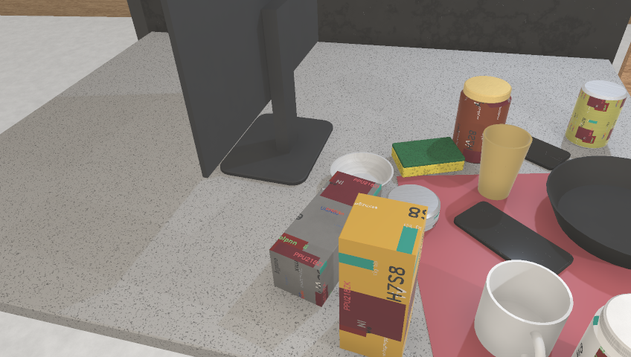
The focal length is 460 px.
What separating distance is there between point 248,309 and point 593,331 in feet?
1.293

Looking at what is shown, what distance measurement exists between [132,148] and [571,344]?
82.0cm

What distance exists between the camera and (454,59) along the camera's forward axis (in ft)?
3.961

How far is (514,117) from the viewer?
0.963 m

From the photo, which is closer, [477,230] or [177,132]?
[477,230]

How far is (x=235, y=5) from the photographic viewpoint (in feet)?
2.077

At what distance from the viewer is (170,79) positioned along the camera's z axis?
1.176m

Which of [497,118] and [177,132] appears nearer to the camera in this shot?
[497,118]

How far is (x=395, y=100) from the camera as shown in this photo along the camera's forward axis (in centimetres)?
103.9

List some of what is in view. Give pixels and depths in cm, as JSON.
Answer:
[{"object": "phone", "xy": [511, 237], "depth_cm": 67.5}, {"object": "monitor", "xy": [242, 79], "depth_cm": 68.9}, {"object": "bowl", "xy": [364, 166], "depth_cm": 82.5}, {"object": "sponge", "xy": [427, 157], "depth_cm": 81.0}]

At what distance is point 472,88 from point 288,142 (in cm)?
34.0

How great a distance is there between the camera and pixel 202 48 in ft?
1.865

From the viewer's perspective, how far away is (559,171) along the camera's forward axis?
74.6 centimetres

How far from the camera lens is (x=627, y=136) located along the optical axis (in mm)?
890

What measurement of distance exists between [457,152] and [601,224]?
24.7 cm

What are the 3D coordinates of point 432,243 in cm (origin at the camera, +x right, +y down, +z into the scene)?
(17.6, 9.8, 68.2)

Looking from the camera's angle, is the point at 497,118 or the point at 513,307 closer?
the point at 513,307

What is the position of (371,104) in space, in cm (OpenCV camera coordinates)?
(12.7, -16.8, 103.0)
